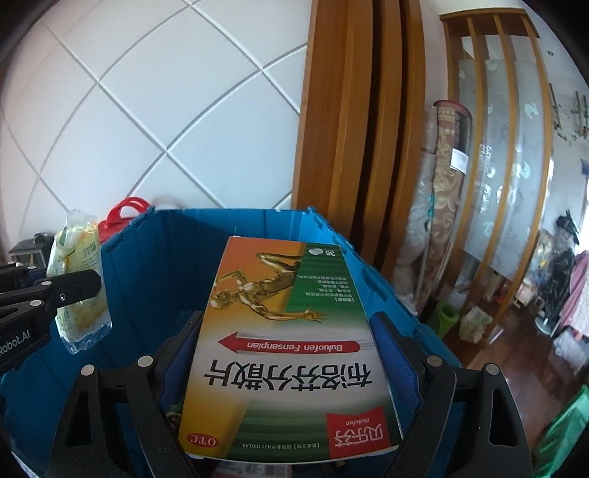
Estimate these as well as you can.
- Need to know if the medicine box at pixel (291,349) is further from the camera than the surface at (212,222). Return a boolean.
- False
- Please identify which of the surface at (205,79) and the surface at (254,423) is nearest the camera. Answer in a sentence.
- When the surface at (205,79) and the surface at (254,423) are compared by distance to the camera, the closer is the surface at (254,423).
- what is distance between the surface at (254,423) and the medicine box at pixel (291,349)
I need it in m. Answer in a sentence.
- The direct distance between the surface at (254,423) and the medicine box at pixel (291,349) works out to 0.037 m.
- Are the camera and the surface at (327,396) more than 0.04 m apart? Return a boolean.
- True
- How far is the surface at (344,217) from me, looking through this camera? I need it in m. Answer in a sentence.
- The camera is separated from the surface at (344,217) by 0.742 m.
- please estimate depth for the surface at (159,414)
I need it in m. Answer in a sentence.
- The distance from the camera to the surface at (159,414) is 0.046 m.
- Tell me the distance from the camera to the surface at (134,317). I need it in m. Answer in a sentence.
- Along the camera's viewing axis, the surface at (134,317) is 0.319 m out.
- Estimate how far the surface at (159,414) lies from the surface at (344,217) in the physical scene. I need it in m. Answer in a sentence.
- The surface at (344,217) and the surface at (159,414) are 0.748 m apart.
